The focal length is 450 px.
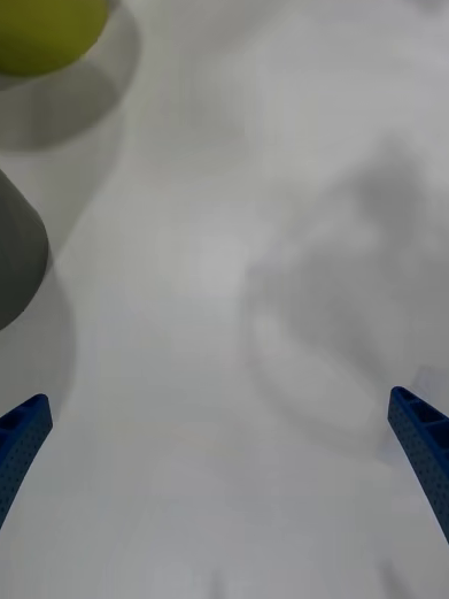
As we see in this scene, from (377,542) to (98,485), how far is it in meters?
0.212

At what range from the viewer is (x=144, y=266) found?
0.403 meters

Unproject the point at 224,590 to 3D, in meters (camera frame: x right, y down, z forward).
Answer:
(0.000, 0.209, 0.332)

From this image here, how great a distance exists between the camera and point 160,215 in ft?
1.359

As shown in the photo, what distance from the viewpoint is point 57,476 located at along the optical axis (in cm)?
36.5

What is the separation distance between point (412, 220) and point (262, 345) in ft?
0.557

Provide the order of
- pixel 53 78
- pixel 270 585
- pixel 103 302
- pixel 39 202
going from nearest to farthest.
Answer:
pixel 270 585 → pixel 103 302 → pixel 39 202 → pixel 53 78

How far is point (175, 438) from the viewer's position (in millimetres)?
363

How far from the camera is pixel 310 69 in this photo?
438 mm

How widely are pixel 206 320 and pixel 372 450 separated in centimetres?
16.4

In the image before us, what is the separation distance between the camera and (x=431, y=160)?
0.399 meters

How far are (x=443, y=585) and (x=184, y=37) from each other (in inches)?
21.06

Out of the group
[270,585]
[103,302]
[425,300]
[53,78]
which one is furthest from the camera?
[53,78]

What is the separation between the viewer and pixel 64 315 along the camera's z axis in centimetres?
40.0

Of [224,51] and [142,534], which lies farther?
[224,51]

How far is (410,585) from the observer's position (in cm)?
32.0

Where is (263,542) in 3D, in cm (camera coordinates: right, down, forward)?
(2.8, 17.7, 33.7)

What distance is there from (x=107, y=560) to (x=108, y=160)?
0.345 m

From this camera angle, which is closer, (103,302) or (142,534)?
(142,534)

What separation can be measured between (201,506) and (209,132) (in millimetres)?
329

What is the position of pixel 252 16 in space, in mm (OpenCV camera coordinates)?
(29, -301, 463)

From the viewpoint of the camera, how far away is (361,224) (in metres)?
0.391

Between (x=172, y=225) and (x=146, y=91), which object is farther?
(x=146, y=91)
